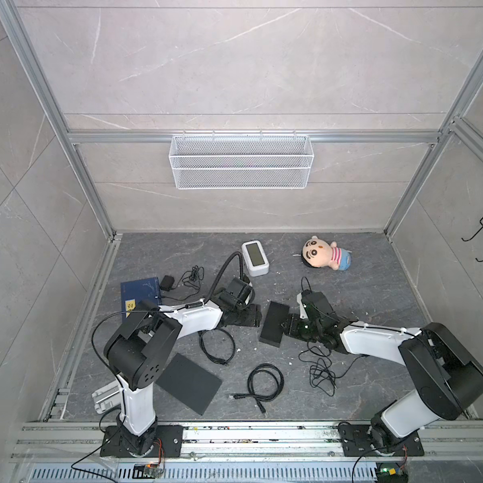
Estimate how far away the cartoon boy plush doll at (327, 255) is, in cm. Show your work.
Edges: (302, 248), (352, 262)
True size ≈ 18.1 cm
Size in the image = √((352 - 302)² + (262 - 248)²) = 52 px
Focal length ≈ 290 px
Distance from the camera = focal length · true size / size in the image = 290 · 18.1 / 52 = 100.9 cm
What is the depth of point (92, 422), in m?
0.795
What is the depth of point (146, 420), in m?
0.632
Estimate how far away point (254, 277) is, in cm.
108.0
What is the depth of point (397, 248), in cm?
125.0
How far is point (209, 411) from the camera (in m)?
0.799
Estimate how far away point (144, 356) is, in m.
0.496
